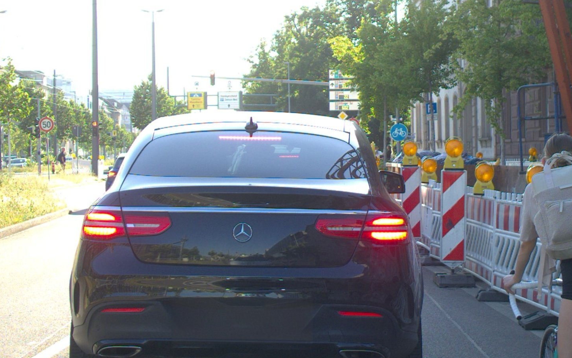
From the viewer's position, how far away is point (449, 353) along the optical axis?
10226mm

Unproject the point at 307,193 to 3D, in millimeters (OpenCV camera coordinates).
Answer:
(112, 74, 7093)

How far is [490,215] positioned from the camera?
15.0 meters

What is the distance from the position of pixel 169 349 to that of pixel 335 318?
871mm

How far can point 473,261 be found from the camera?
605 inches

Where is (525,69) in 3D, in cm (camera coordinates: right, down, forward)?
(539, -246, 3040)

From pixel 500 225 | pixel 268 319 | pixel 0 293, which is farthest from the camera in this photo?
pixel 500 225

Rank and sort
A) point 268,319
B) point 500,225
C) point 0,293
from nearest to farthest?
point 268,319
point 0,293
point 500,225

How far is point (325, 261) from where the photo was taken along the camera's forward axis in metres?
7.02

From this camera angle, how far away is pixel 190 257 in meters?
7.07

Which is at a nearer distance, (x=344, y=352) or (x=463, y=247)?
(x=344, y=352)

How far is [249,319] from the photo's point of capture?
22.8ft

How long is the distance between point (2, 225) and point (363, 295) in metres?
16.9

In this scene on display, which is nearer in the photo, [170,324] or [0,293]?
[170,324]

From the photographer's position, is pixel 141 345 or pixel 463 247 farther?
pixel 463 247

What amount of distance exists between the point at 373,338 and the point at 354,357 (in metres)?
0.14

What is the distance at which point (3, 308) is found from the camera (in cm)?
1253

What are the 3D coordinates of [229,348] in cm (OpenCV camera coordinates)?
(-29, 87, 700)

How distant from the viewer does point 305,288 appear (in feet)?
23.0

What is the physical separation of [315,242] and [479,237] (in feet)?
28.8

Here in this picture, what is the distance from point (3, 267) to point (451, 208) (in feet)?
18.8

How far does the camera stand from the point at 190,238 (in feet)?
23.1

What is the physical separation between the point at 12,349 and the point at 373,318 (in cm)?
404
